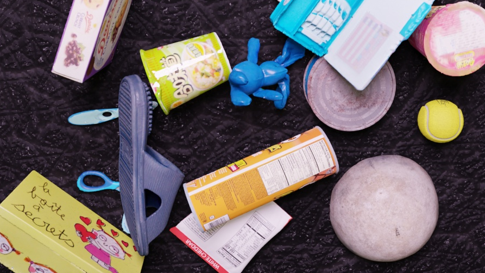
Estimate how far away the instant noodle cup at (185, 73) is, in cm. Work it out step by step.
Edge pixels: (149, 83), (226, 54)
True size across the view ≈ 11.6 cm
Size in pixels = √((226 - 149)² + (83 - 54)²) = 82 px
Focal length ≈ 500 px
Depth = focal length × true size / size in pixels = 500 × 11.6 / 82 = 70.7 cm
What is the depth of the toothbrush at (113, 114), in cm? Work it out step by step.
Edge pixels: (67, 119), (156, 106)
True size across the view ≈ 13.4 cm
Size in pixels = √((156 - 67)² + (119 - 106)²) = 90 px
Depth = focal length × true size / size in pixels = 500 × 13.4 / 90 = 74.4 cm
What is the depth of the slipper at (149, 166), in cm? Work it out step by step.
Edge pixels: (138, 76), (142, 255)
True size across the view ≈ 26.0 cm
Size in pixels = √((142 - 138)² + (255 - 76)²) = 179 px
Depth = focal length × true size / size in pixels = 500 × 26.0 / 179 = 72.6 cm
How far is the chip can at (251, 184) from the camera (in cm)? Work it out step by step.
Edge pixels: (191, 209), (332, 147)
True size across the view ≈ 22.6 cm
Size in pixels = √((332 - 191)² + (209 - 147)²) = 154 px
Depth = focal length × true size / size in pixels = 500 × 22.6 / 154 = 73.4 cm
